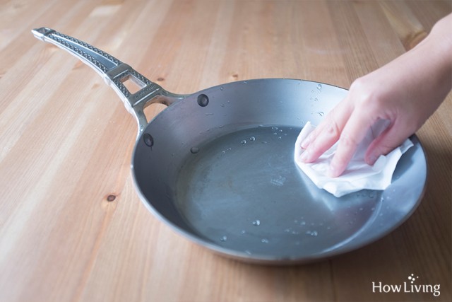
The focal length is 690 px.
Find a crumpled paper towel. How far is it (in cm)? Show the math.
Pixel: (354, 168)
Edges: (299, 165), (396, 164)
Apparent span = sqrt((396 - 299)^2 + (165 - 164)^2) = 97 px
Actual span: about 8.6 cm
Distance = focal length * actual span / apparent span = 690 * 8.6 / 97 = 61.2 cm
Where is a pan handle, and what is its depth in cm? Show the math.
Pixel: (112, 74)
Edges: (42, 27), (170, 104)
Apparent span = sqrt((170 - 42)^2 + (104 - 27)^2) = 149 px
Actual span: about 14.8 cm
Distance = focal length * actual span / apparent span = 690 * 14.8 / 149 = 68.5 cm
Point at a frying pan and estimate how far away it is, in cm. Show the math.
Pixel: (246, 166)
Edges: (32, 30), (393, 228)
Apparent span = sqrt((393 - 32)^2 + (228 - 30)^2) = 412 px
Actual span: about 37.4 cm
Distance = focal length * actual span / apparent span = 690 * 37.4 / 412 = 62.6 cm
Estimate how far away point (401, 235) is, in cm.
56.0
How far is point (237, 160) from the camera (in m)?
0.66
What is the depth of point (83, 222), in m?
0.60
